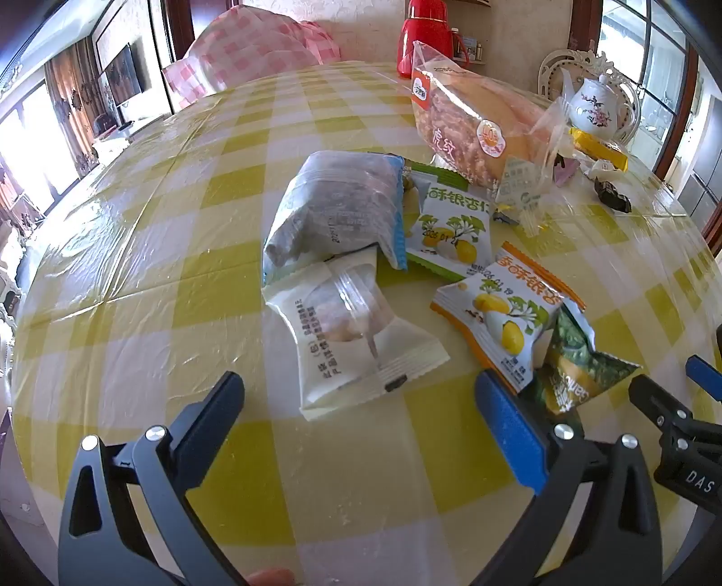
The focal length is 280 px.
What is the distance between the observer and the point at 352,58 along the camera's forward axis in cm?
97.9

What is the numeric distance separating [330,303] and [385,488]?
80mm

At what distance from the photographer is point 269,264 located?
139mm

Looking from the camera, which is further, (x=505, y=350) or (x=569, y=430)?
(x=505, y=350)

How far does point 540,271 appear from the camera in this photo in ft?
0.390

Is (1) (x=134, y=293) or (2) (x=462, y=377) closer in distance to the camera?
(2) (x=462, y=377)

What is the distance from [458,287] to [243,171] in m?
0.219

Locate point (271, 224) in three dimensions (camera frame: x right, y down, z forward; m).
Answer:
(-0.060, -0.049, 0.178)

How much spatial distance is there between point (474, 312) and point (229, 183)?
223 mm

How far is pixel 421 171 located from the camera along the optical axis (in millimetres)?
162

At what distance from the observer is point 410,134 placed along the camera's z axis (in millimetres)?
271

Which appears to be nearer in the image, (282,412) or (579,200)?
(282,412)

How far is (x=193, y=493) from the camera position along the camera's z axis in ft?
0.270

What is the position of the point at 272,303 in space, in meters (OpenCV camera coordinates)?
(-0.043, 0.003, 0.134)

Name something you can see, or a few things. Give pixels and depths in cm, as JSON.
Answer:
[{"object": "white snack packet", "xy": [352, 334], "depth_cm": 10.7}]

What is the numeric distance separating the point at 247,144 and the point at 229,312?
0.236 meters

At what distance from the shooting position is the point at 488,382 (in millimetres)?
98

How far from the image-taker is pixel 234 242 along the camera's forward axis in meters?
0.169
